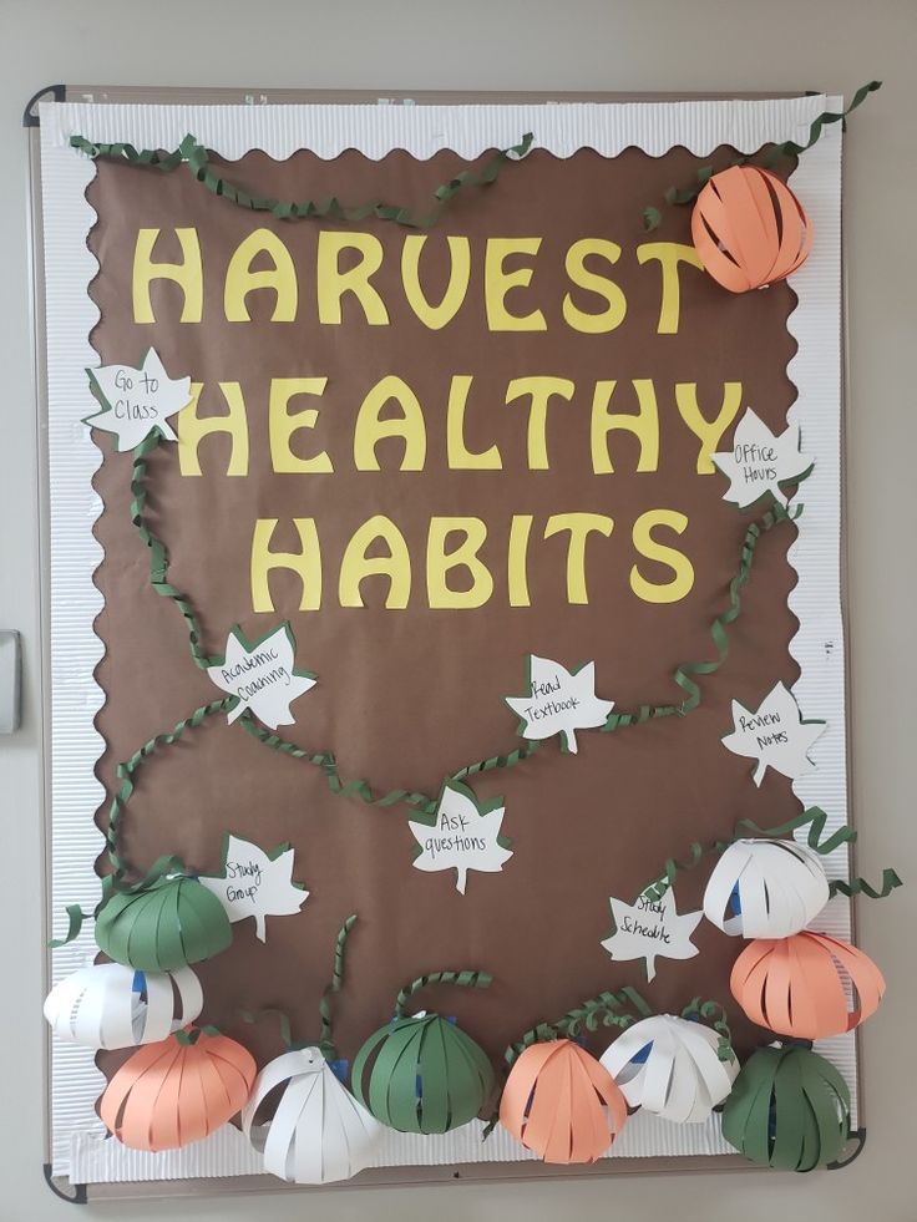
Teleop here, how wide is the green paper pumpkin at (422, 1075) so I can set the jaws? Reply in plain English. About 0.15 meters across.
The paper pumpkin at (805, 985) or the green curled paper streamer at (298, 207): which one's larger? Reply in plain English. The green curled paper streamer is larger.
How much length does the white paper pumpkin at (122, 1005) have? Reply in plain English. I'd guess 0.17 meters.
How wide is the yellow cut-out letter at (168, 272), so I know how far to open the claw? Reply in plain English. Close to 0.08 meters.
